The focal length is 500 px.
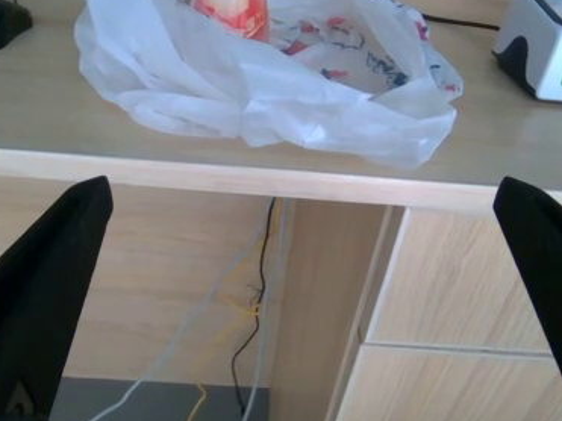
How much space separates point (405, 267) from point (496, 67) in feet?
0.810

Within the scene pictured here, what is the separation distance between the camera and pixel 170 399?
1.112m

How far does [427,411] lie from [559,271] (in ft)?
1.191

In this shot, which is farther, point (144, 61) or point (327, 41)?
point (327, 41)

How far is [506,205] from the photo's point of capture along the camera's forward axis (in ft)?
0.426

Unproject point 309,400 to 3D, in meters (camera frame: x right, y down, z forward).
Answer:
(0.031, 0.212, 0.554)

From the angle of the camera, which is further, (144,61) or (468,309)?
(468,309)

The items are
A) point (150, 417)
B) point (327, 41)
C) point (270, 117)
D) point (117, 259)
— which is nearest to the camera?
point (270, 117)

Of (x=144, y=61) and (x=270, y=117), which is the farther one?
(x=144, y=61)

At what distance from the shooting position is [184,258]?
0.925m

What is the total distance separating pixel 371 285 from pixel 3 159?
0.810ft

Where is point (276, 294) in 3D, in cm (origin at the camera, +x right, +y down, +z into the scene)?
(-1.1, 16.2, 95.3)

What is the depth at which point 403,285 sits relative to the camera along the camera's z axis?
34.0 cm

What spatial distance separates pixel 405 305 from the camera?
0.352m

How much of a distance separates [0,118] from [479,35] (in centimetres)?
47.4

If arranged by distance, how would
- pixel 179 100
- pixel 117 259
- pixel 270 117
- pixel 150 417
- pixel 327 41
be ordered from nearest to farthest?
1. pixel 270 117
2. pixel 179 100
3. pixel 327 41
4. pixel 117 259
5. pixel 150 417

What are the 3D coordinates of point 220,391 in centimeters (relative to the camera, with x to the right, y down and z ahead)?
(-14.0, 41.3, 112.9)

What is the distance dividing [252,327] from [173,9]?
32.28 inches

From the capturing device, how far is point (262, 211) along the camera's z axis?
854 millimetres

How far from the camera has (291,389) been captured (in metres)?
0.725

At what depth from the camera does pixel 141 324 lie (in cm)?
104.7

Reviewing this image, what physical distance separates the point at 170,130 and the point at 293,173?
0.082 metres

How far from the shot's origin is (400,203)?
289mm
